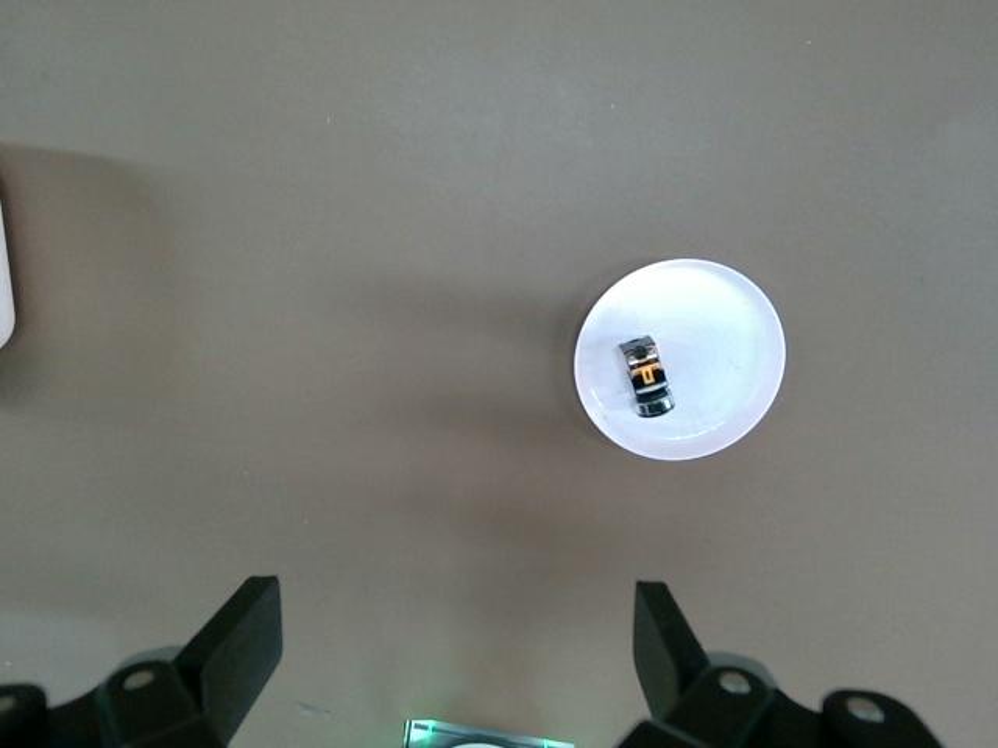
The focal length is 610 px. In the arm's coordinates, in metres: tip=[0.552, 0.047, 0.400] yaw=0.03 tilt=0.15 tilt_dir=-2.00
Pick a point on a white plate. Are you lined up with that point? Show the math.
White plate: pixel (711, 323)
Spot straight below the gripper: (515, 331)
Offset right in the image ≈ 0.175 m
Offset up in the image ≈ 0.008 m
Image right, in the arm's axes = (cos(yaw), sin(yaw)) = (cos(0.03), sin(0.03)) = (1.000, 0.030)
Image up, in the arm's axes = (-sin(yaw), cos(yaw)) = (-0.030, 1.000)
Move = offset right · image right + offset up · image up = 0.175 · (1.000, 0.030) + 0.008 · (-0.030, 1.000) = (0.175, 0.013) m
Goal = tip + move = (0.552, 0.047) + (0.175, 0.013) = (0.727, 0.060) m
Distance to move = √(0.175² + 0.013²) = 0.175 m
Lined up (within 0.02 m)? 0.175 ≥ 0.02, so no
